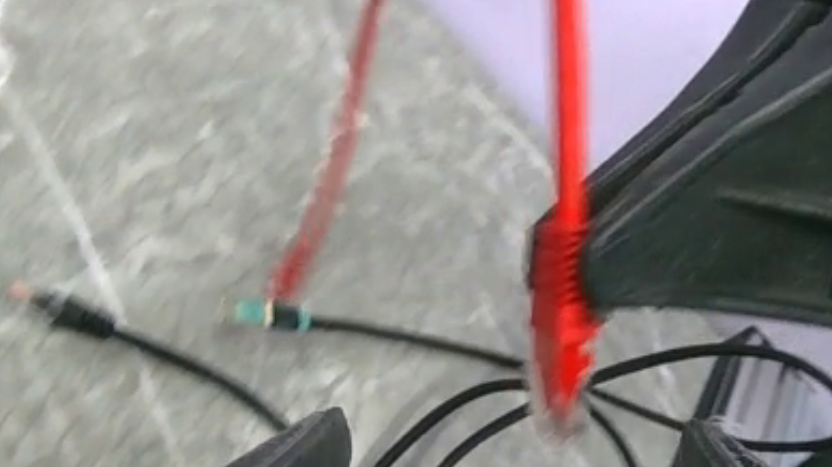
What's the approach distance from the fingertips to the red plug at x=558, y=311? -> 0.021 metres.
